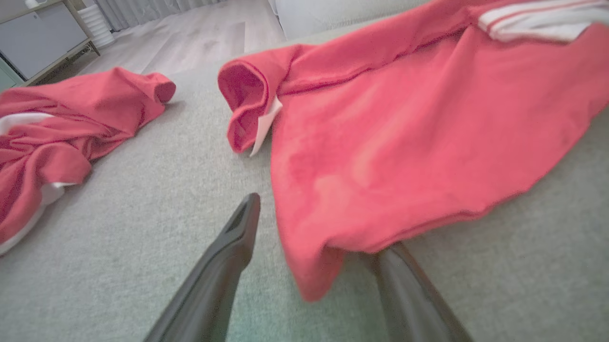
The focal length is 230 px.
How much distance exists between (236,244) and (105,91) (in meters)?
0.213

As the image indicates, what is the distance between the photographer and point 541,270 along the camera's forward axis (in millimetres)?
95

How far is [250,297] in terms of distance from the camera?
10.7 cm

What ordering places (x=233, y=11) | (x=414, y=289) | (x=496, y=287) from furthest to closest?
(x=233, y=11) > (x=496, y=287) > (x=414, y=289)

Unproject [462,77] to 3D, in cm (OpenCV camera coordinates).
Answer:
(10.9, -7.2, 15.7)

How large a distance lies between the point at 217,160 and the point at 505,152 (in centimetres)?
17.7

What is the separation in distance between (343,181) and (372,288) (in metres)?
0.051

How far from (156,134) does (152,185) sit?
0.067m

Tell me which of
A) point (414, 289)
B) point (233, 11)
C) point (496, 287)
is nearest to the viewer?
point (414, 289)

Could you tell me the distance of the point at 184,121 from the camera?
0.685 ft

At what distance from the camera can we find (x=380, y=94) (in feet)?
0.547

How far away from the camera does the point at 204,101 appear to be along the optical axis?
22.6 centimetres

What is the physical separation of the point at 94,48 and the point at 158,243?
121.50 inches

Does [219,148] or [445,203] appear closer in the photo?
[445,203]

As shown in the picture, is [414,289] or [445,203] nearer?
[414,289]

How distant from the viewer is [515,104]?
13.8cm

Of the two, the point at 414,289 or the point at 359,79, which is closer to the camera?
the point at 414,289

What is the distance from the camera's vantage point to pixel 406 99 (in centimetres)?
16.0

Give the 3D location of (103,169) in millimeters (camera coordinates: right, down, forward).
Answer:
(-166, -10, 187)

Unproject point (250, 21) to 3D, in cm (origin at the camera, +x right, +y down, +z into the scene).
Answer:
(-44.8, -134.3, 190.5)

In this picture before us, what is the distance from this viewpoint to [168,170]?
169mm

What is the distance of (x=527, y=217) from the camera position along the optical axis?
107 mm

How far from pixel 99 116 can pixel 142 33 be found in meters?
3.137
